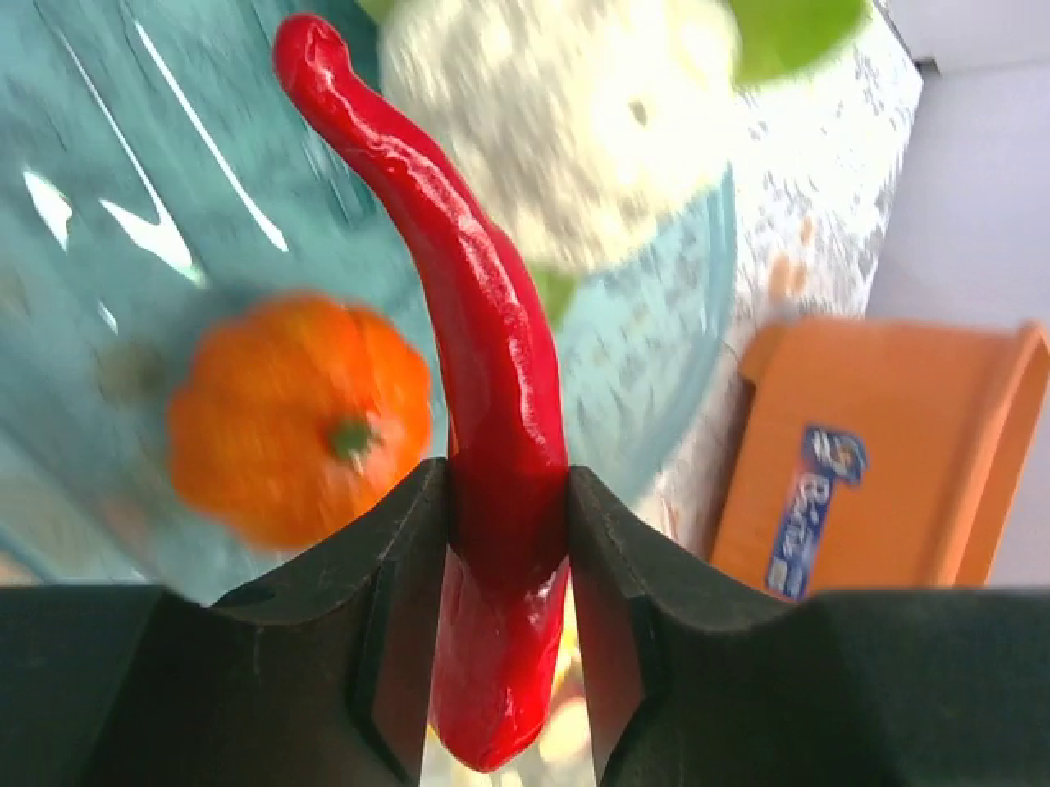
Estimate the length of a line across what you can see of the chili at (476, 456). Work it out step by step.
Real size ~ 14.0 cm
Edges: (389, 103), (542, 724)
Size in pixels = sqrt((542 - 389)**2 + (724 - 103)**2) = 640 px
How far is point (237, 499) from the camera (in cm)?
16.9
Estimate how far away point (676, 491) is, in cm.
46.2
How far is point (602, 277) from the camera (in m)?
0.34
